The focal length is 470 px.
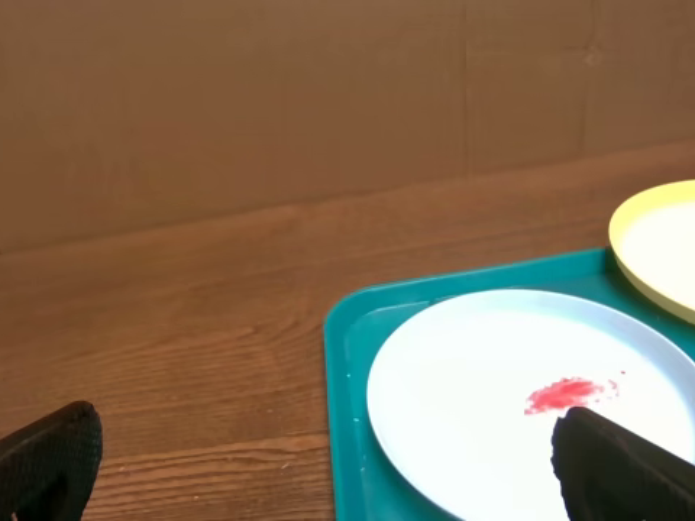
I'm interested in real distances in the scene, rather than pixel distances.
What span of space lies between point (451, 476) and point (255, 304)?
9.39 inches

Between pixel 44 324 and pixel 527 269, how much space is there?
0.462 meters

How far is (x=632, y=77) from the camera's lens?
57.2cm

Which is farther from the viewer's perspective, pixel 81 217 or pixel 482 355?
pixel 81 217

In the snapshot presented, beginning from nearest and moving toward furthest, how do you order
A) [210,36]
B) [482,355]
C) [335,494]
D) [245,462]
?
[335,494], [245,462], [482,355], [210,36]

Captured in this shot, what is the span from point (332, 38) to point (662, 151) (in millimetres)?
418

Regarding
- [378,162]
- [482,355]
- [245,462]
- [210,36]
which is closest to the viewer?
[245,462]

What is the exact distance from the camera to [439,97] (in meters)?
0.573

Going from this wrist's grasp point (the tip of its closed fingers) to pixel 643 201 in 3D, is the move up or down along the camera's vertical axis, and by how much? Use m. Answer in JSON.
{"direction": "up", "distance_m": 0.083}

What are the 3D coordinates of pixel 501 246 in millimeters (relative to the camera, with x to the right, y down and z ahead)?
(146, -13, 452)

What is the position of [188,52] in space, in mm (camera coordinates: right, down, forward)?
(-184, -241, 537)

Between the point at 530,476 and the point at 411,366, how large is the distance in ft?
0.318

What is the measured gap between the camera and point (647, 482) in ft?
0.234

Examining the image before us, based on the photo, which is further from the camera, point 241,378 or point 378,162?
point 378,162

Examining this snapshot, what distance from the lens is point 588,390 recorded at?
11.27 inches

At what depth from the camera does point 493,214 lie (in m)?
0.509

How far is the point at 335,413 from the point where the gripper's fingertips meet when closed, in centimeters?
20.8

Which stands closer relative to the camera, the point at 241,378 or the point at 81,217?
the point at 241,378

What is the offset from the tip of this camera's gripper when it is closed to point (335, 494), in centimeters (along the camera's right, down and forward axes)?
(-0.2, 8.8, 15.0)

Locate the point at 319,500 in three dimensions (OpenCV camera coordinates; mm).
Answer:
(-16, 132, 256)

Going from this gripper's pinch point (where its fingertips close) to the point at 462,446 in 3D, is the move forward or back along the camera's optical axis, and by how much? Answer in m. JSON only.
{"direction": "forward", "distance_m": 0.172}

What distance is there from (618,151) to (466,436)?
0.487m

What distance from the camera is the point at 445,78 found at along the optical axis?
0.563 m

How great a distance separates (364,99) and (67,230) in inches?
17.48

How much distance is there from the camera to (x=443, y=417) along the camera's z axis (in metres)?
0.286

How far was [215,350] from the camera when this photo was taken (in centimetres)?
38.3

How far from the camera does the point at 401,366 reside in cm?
31.4
